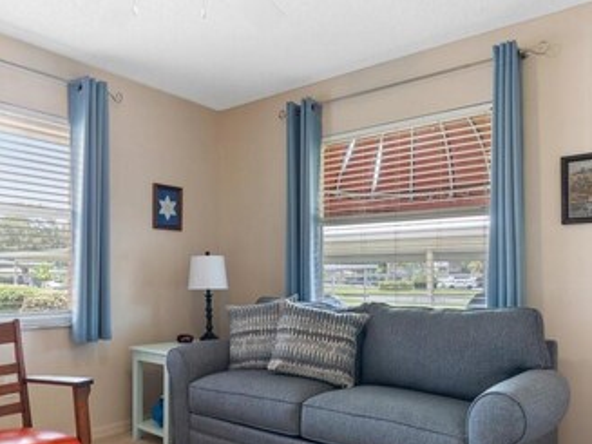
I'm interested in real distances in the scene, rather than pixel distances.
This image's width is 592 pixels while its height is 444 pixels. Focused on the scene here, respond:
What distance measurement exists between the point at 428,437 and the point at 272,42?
2.36 metres

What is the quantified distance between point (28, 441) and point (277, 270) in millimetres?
2245

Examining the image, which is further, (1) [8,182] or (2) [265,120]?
(2) [265,120]

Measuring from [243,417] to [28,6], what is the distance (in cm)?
241

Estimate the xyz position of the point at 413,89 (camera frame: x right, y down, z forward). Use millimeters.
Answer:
(703, -801, 3513)

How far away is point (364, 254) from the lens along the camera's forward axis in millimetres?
3647

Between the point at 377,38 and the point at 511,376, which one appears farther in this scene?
the point at 377,38

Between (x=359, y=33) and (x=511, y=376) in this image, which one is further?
(x=359, y=33)

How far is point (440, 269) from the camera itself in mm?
3341

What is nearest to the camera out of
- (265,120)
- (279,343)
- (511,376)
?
(511,376)

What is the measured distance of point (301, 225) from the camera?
3.73 m

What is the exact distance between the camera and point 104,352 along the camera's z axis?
11.1ft

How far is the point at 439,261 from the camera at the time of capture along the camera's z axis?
335 centimetres

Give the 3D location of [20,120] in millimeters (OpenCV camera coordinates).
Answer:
(-1655, -605, 3080)

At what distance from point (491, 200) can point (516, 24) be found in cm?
96

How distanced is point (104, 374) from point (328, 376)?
1.59 m

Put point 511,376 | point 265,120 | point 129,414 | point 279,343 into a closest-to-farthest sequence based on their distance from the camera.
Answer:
1. point 511,376
2. point 279,343
3. point 129,414
4. point 265,120

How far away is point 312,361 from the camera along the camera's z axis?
9.21ft

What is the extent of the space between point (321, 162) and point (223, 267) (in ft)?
3.33

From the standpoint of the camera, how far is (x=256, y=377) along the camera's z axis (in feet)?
9.21

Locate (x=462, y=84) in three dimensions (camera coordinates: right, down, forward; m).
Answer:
(0.94, -0.78, 3.34)

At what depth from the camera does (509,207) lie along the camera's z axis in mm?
2977

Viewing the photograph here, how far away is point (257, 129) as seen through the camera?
4223 mm
